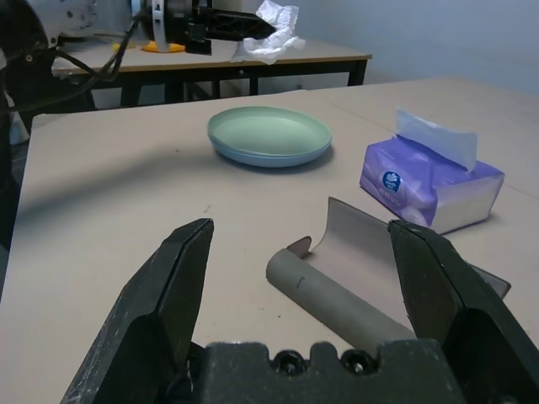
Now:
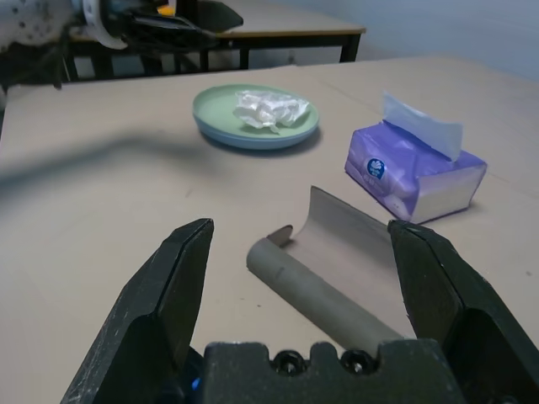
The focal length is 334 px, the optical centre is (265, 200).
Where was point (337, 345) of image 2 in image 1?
hidden
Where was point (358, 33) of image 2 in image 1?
[364, 59]
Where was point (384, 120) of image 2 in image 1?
[397, 135]
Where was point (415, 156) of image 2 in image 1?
[431, 167]
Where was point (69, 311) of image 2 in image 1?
[91, 322]
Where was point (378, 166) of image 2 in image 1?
[394, 178]
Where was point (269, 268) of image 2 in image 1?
[290, 278]
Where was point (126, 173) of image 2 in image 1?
[145, 191]
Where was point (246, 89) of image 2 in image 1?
[258, 111]
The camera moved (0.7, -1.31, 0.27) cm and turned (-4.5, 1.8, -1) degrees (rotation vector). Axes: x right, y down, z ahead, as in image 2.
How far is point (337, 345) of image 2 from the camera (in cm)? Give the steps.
Same point in image 1: hidden, so can't triangulate
Depth by eye ≈ 23.5 cm
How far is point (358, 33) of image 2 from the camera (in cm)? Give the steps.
Same point in image 1: (364, 59)
Lens distortion: small
Without the rotation = (364, 59) rotated by (4.5, -1.8, 1) degrees = (359, 30)
Disparity in y = 30 - 33 = -3 px, too small to triangulate
Depth by eye ≈ 142.8 cm
